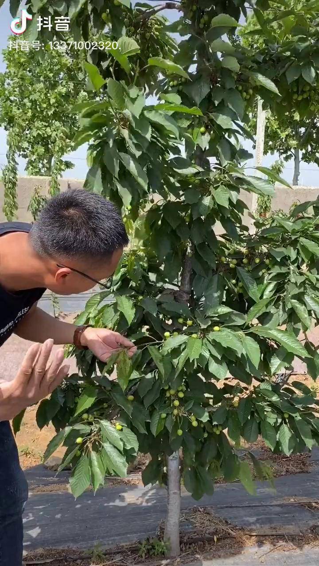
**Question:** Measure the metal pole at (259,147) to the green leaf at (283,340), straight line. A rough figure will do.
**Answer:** 3.7 metres.

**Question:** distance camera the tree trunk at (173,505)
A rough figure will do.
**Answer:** 1.7 metres.

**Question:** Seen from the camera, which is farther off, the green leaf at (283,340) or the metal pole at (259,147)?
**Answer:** The metal pole.

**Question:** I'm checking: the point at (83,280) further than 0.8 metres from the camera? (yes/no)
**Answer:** Yes.

